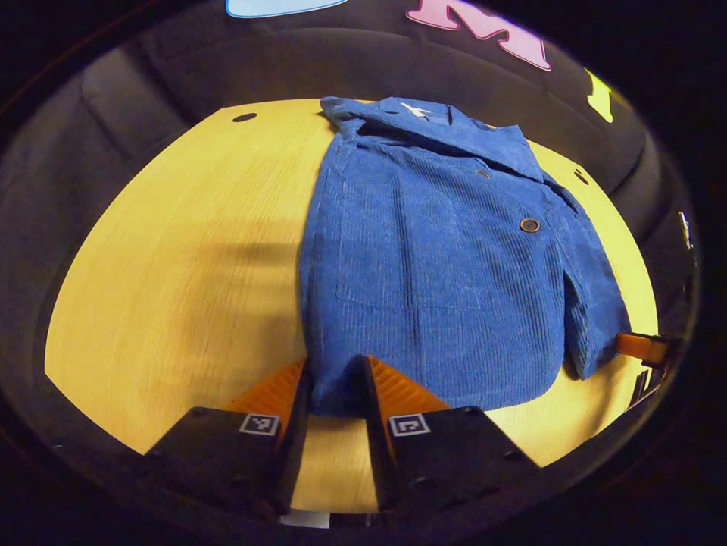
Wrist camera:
**Question:** Of the spot at pixel column 365, row 268 and the spot at pixel column 248, row 437, which lies nearer to the camera?
**Answer:** the spot at pixel column 248, row 437

**Question:** Of the spot at pixel column 248, row 418 and the spot at pixel column 212, row 218, which lies nearer to the camera?
**Answer:** the spot at pixel column 248, row 418

**Question:** Of the spot at pixel column 174, row 290 and the spot at pixel column 283, row 137, which lies nearer to the camera?
**Answer:** the spot at pixel column 174, row 290

**Question:** How much distance separates the camera from the spot at pixel column 288, row 402?
**Answer:** approx. 87 millimeters

**Question:** If you stretched a string from the spot at pixel column 212, row 218 straight to the spot at pixel column 174, row 290, how long would it be?
**Answer:** approx. 88 millimeters

**Question:** The spot at pixel column 288, row 402 to the spot at pixel column 365, row 268, how far?
**Answer:** approx. 115 millimeters

